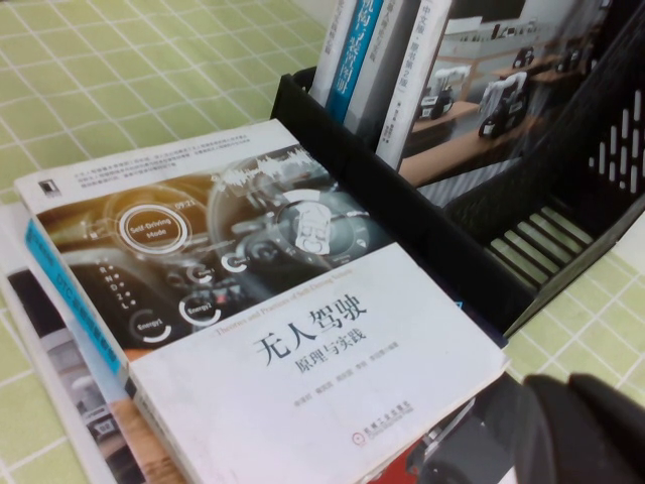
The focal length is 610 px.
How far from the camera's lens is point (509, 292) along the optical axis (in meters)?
0.378

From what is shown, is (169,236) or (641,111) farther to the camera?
(641,111)

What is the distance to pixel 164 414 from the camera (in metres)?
0.277

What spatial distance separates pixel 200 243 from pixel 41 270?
0.115 metres

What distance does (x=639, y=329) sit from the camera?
1.710 ft

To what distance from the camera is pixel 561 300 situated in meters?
0.518

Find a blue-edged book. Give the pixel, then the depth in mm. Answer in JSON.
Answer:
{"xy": [71, 303], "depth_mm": 341}

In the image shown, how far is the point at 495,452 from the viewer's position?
366 millimetres

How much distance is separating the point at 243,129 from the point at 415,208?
132mm

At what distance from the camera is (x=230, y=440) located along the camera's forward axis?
275 millimetres

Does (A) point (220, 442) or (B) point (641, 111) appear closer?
(A) point (220, 442)

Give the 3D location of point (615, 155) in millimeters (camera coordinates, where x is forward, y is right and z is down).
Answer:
(550, 269, -84)

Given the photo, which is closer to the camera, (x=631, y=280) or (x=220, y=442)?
(x=220, y=442)

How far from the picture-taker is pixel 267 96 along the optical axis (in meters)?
0.589

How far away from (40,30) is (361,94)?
31.1 cm

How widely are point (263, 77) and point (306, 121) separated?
0.534ft

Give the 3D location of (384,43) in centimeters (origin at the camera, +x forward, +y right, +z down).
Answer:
(43.8, 5.0, -14.7)

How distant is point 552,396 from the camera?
0.334ft
